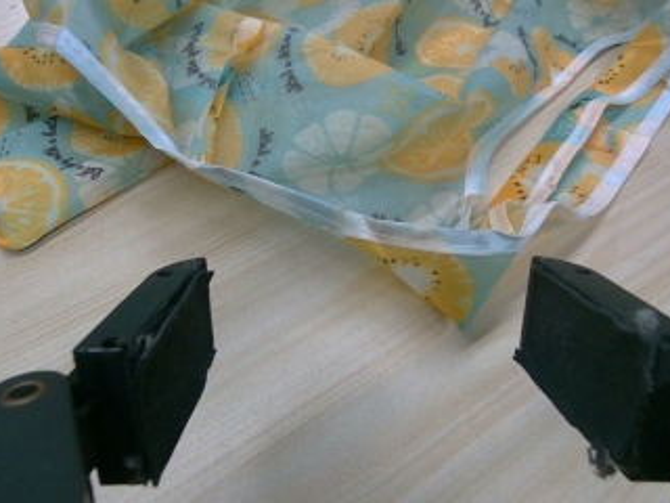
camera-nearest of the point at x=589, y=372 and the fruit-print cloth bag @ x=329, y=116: The point at x=589, y=372.
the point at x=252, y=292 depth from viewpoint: 164 millimetres.
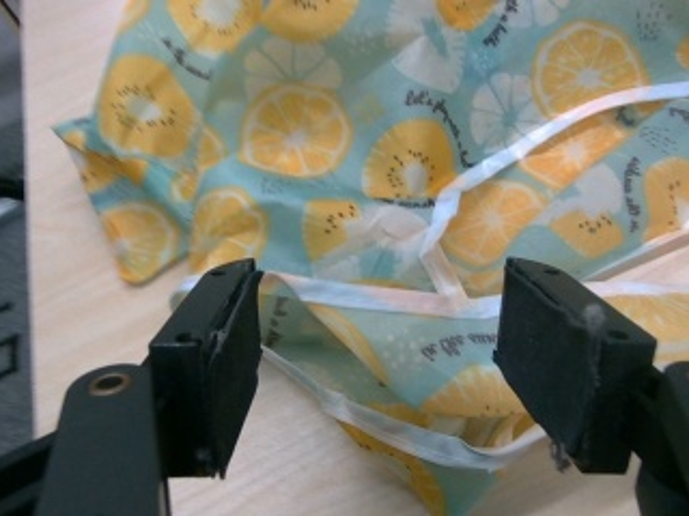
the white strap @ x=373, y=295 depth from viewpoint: 172 millimetres.
